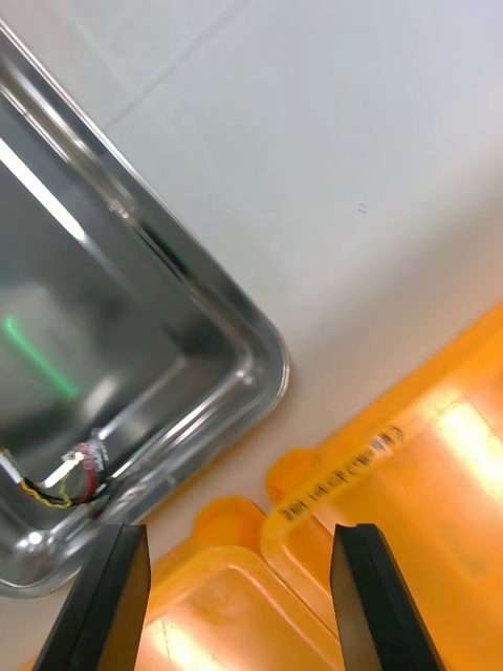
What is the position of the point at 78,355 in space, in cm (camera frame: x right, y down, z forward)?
(-10.9, 1.4, 27.3)

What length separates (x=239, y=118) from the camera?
250 mm

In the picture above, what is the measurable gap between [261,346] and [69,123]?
17.8 centimetres

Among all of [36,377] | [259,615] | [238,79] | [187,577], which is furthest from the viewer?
[259,615]

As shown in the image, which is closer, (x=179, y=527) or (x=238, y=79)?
(x=238, y=79)

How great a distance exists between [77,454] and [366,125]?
0.285 meters

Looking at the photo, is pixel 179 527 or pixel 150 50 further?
pixel 179 527

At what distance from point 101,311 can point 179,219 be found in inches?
3.08

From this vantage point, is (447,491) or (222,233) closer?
(222,233)

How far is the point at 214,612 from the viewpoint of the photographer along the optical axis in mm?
303

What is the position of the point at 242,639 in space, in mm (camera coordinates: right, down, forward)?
(0, 227, 306)

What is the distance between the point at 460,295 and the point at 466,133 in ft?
0.324

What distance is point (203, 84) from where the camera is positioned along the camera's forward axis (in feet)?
0.810

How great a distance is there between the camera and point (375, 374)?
10.83 inches

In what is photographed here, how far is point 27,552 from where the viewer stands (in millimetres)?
285

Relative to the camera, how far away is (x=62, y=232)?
26.1 cm

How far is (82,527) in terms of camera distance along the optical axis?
0.913ft

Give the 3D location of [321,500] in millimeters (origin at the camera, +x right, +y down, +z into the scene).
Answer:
(41, 87, 217)

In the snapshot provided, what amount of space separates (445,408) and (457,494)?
0.115 meters

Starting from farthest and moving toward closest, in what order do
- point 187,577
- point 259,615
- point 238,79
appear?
point 259,615 > point 238,79 > point 187,577

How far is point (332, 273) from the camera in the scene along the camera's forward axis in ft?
0.868

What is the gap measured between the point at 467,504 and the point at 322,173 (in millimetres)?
247

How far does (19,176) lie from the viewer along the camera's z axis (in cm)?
25.5
